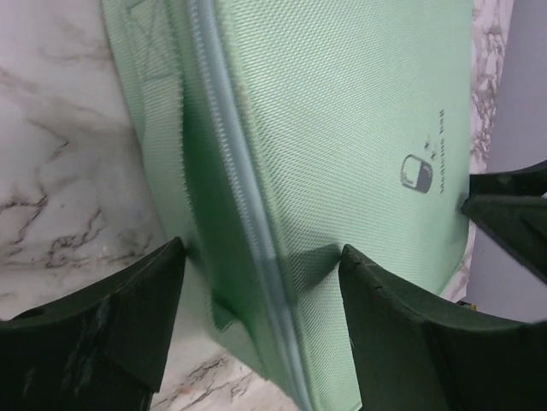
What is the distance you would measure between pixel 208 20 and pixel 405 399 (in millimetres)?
113

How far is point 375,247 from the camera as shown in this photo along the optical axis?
0.167 m

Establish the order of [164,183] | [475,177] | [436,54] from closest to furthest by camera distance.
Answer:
[164,183] < [436,54] < [475,177]

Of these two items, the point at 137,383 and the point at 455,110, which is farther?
the point at 455,110

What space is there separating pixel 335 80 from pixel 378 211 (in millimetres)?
67

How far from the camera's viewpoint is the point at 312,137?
0.414 ft

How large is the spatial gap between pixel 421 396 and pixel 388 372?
0.016 m

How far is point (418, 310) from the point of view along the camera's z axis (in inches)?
2.99

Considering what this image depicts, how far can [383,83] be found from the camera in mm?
152

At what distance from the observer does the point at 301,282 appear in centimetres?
13.1

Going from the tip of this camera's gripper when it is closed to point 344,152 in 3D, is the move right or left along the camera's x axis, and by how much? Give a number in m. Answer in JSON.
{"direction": "right", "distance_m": 0.035}

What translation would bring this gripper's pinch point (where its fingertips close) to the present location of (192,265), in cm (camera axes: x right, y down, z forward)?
(-3.4, 0.9, 1.4)

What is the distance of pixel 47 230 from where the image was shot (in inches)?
6.07

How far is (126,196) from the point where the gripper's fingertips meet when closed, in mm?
82

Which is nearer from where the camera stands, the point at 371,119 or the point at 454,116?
the point at 371,119

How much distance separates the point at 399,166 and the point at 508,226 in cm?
11.8

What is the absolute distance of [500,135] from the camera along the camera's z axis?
0.650 metres

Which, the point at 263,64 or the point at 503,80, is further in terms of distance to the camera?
the point at 503,80

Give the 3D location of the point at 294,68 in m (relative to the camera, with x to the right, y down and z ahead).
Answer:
(0.007, -0.049, 0.117)

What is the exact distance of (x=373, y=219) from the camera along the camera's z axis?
0.530 feet

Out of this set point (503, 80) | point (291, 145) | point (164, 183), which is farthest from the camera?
point (503, 80)

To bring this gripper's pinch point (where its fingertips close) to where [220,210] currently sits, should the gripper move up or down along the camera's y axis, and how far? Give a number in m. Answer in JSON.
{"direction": "up", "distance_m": 0.018}

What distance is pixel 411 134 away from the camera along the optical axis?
17.5 centimetres

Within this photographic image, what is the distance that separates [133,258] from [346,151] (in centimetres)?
12.8

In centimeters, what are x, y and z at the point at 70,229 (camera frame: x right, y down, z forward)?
(-9.9, 1.0, 16.1)

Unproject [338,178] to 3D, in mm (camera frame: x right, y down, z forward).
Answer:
(26, -13, 139)

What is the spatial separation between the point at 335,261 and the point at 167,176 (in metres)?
0.081
